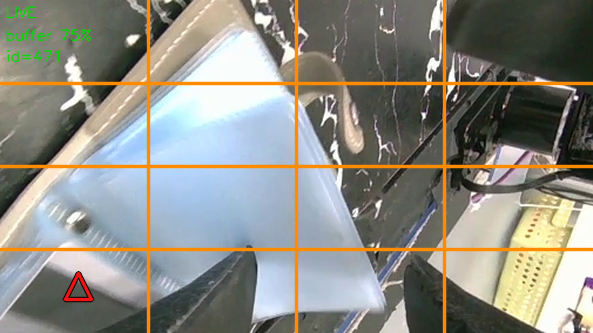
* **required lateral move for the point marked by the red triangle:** left
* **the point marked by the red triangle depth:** 4.5 in
